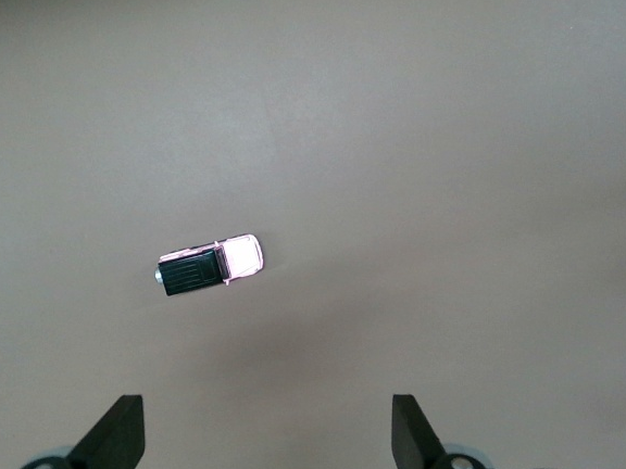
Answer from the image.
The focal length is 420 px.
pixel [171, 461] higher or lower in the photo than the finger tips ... lower
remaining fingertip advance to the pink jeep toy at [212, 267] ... 34.7 cm
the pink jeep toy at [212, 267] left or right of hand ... left
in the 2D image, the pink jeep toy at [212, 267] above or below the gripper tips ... above
